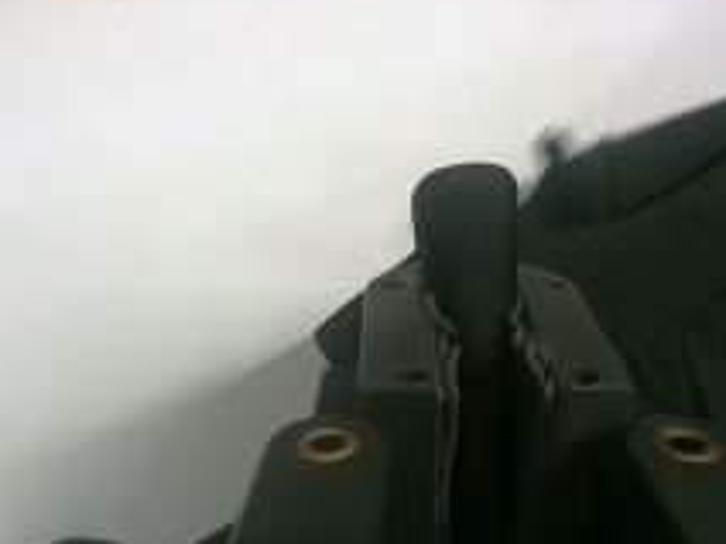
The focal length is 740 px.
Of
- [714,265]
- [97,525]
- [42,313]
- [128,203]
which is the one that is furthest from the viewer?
[714,265]

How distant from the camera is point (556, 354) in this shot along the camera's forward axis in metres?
0.09

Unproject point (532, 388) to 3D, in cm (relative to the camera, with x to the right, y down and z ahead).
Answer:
(2.0, 1.3, 8.5)

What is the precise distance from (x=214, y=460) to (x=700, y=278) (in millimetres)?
157

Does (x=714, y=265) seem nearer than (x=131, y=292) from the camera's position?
No

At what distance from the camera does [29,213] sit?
7.41 inches

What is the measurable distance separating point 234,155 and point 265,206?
2.1 centimetres

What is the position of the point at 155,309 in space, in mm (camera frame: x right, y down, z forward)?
(-49, 9, 179)

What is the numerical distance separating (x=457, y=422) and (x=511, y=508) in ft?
0.04

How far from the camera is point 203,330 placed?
0.18 metres

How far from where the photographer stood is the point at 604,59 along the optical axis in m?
0.30

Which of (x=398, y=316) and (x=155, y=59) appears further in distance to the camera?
(x=155, y=59)

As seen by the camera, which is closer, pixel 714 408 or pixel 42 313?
pixel 42 313

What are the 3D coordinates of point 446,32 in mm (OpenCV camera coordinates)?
(32, -91, 285)

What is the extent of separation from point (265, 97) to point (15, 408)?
12.4 centimetres

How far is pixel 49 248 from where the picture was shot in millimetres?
183

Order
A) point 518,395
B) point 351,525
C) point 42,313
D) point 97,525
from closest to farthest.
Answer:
point 351,525, point 518,395, point 97,525, point 42,313

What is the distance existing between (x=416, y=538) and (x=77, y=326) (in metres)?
0.12

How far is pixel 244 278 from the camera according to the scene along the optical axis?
19.2 cm

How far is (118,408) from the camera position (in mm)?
161

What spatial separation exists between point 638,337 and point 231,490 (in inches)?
4.78

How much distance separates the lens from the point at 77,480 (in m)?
0.15

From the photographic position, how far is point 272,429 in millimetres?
167
